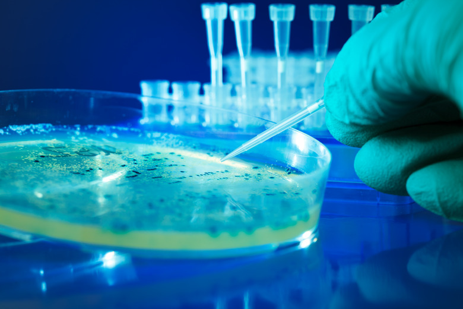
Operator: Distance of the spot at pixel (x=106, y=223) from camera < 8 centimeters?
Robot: No
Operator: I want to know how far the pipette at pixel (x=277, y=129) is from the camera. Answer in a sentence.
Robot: From where the picture was taken, the pipette at pixel (x=277, y=129) is about 19.8 centimeters away.
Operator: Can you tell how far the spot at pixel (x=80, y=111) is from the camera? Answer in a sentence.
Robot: In camera coordinates, the spot at pixel (x=80, y=111) has a depth of 23.8 centimeters.
